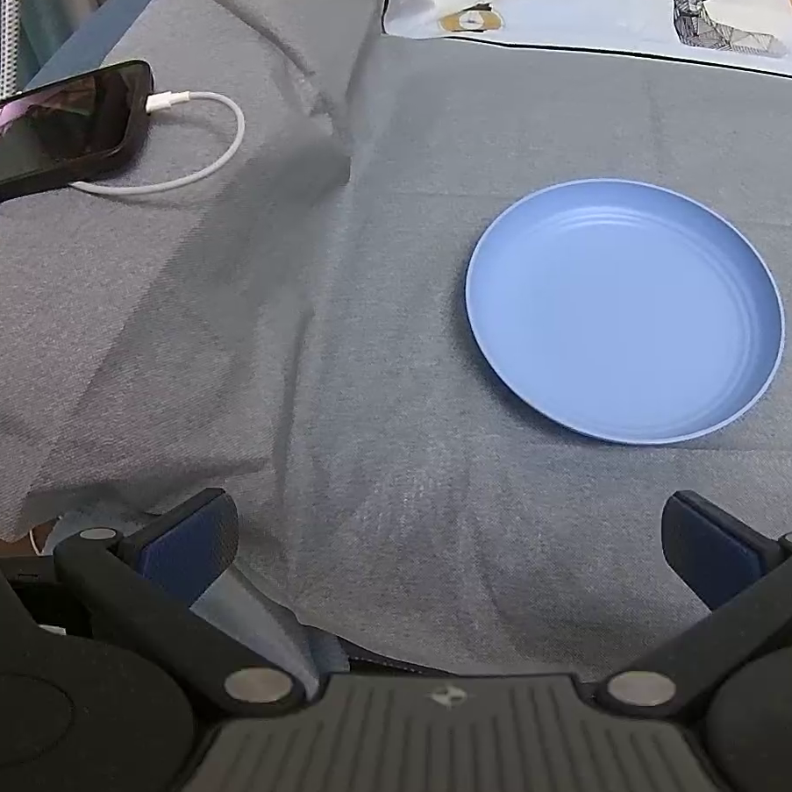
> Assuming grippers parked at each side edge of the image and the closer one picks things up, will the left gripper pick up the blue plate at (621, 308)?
no
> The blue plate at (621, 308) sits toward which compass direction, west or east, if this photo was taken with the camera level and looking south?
west
